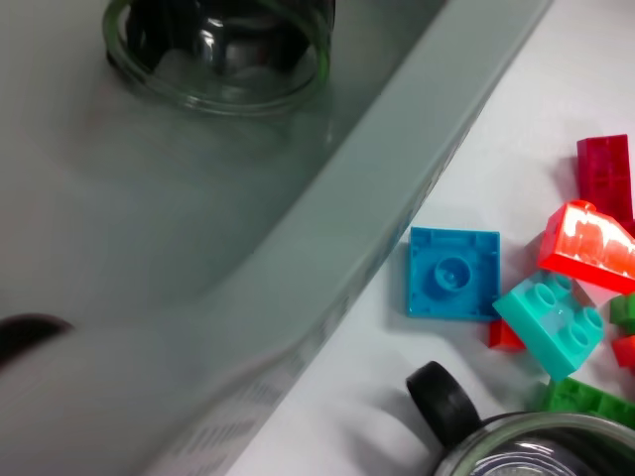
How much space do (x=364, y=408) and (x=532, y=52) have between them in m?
0.16

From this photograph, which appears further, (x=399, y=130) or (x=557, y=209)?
(x=557, y=209)

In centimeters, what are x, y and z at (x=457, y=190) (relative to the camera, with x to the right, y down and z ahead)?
(5.6, -2.0, 23.3)

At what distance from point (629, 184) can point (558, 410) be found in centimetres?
8.6

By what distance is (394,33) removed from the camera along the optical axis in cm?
24.8

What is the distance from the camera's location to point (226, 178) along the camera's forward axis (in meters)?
0.23

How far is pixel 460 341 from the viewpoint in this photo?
0.22 metres

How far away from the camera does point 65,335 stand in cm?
20.0

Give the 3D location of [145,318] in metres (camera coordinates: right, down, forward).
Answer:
(-0.060, 0.028, 0.219)

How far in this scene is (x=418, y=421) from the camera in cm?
21.1

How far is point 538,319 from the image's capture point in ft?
0.64

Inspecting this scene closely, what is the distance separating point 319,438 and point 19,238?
133mm

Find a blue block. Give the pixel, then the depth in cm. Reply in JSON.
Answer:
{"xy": [454, 273], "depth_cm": 21.7}

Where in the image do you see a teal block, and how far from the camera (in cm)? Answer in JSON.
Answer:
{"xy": [551, 317], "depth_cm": 19.8}

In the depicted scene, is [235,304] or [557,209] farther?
[557,209]

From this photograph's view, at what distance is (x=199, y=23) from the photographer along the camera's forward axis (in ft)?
0.71

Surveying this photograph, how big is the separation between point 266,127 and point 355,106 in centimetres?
3.6

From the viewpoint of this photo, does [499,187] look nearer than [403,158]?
No

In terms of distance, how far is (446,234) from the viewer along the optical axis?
0.22 m
